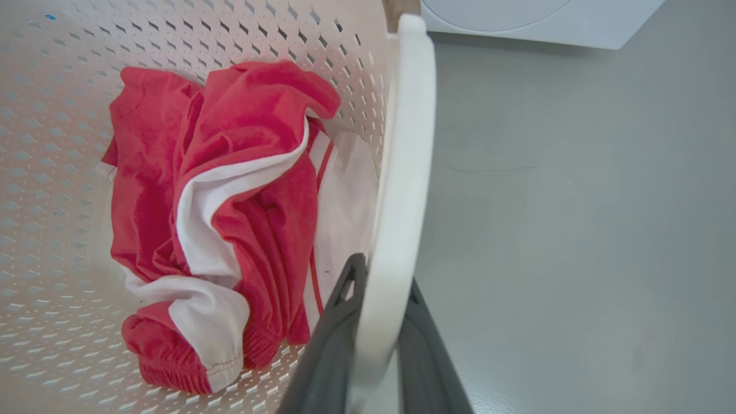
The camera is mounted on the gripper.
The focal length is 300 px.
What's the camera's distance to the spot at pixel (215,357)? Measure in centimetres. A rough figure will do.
About 13 cm.

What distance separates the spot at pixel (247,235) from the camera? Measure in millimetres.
About 134 mm.

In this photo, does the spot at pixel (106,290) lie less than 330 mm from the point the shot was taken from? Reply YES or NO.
YES.

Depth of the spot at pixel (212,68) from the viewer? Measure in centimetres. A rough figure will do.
About 19 cm.

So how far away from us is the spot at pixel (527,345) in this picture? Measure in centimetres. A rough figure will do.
About 20 cm.

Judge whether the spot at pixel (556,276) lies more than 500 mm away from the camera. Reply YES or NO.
NO.

